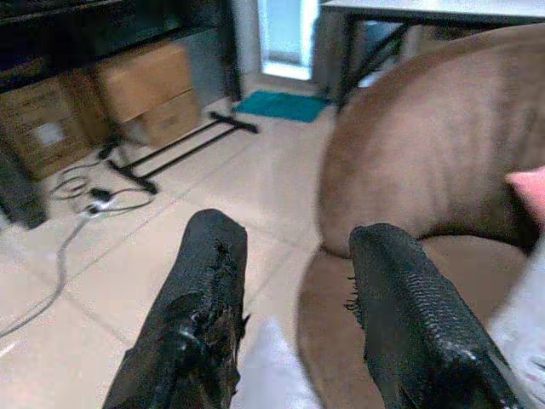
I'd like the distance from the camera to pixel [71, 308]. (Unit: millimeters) 1055mm
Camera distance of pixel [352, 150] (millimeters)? 564mm
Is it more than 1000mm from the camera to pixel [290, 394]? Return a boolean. false
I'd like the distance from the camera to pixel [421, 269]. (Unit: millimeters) 70mm
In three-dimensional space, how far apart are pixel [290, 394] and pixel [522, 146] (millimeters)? 558mm
